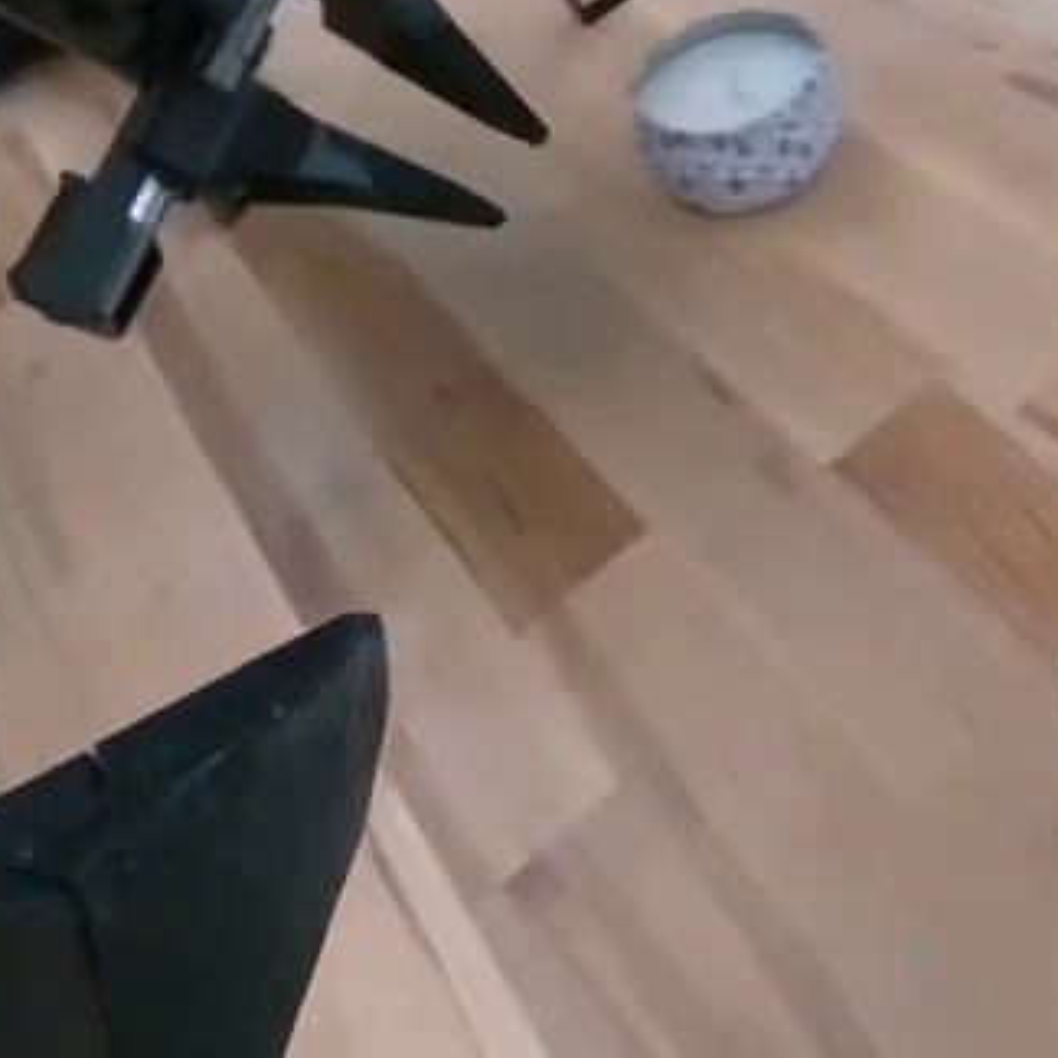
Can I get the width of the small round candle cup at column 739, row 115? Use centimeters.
about 5.8 cm
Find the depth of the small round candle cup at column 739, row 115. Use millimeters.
about 302 mm
